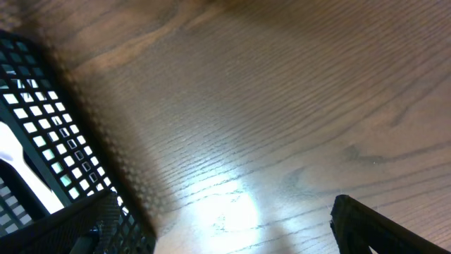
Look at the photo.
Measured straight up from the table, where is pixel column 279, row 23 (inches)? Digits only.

0.0

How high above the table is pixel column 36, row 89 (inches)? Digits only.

1.6

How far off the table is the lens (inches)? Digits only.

9.2

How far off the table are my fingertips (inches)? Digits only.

5.9

